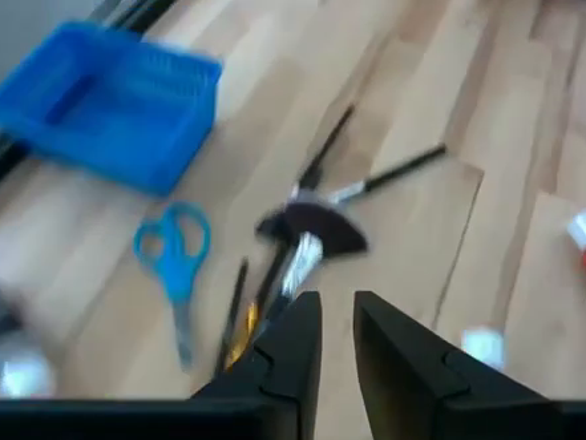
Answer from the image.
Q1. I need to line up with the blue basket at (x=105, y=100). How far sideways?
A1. Left 18.9cm.

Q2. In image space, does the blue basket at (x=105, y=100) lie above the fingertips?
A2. Yes.

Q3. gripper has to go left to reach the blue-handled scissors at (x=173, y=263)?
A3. Yes.

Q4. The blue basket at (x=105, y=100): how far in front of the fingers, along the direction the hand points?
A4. Around 31.1cm.

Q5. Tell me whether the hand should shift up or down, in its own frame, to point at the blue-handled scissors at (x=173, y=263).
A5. Down.

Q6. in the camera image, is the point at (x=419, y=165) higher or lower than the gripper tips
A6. Higher.

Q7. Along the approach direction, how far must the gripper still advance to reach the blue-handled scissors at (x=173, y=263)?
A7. Around 18.8cm.

